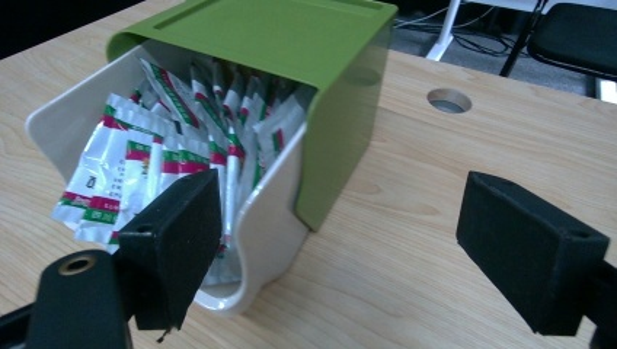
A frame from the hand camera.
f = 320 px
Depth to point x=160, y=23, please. 20.2 cm
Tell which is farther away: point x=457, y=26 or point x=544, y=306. point x=457, y=26
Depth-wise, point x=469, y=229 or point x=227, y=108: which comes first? point x=469, y=229
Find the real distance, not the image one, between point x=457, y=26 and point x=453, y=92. 171.2 cm
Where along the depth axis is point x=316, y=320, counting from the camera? 20.2 cm
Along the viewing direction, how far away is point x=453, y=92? 38.0 cm
